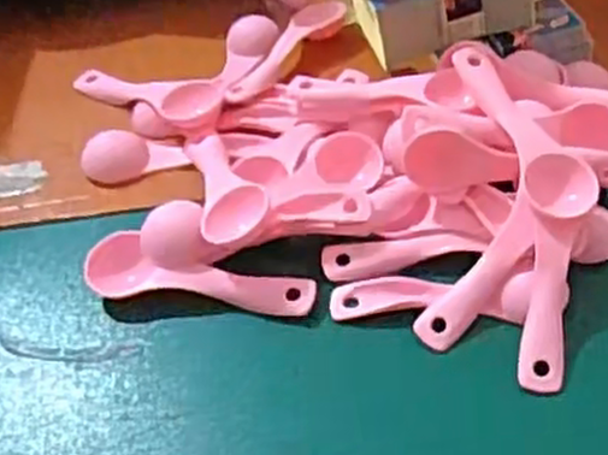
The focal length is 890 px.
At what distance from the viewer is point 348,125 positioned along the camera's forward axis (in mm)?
503

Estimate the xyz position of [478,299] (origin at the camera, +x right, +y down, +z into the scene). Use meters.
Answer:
(0.084, 0.034, 0.419)

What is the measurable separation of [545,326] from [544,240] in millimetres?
40

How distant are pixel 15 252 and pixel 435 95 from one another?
0.235 metres

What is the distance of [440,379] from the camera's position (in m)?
0.405

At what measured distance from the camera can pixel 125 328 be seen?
44.5 centimetres

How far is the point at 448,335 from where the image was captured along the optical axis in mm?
414

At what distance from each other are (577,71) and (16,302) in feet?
1.047

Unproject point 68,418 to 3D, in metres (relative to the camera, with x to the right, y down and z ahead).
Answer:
(-0.103, 0.084, 0.413)

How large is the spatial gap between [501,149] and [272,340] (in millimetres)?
146

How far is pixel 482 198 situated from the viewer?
17.15 inches

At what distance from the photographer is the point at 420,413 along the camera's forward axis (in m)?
0.398

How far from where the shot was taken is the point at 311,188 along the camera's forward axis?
463 mm

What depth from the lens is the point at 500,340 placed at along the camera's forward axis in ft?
1.355

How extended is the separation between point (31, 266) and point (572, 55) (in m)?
0.312

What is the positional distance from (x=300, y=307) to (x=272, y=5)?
0.812ft

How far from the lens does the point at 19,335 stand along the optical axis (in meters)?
0.445

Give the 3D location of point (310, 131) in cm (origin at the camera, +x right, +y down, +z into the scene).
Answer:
(0.4, -5.4, 50.5)
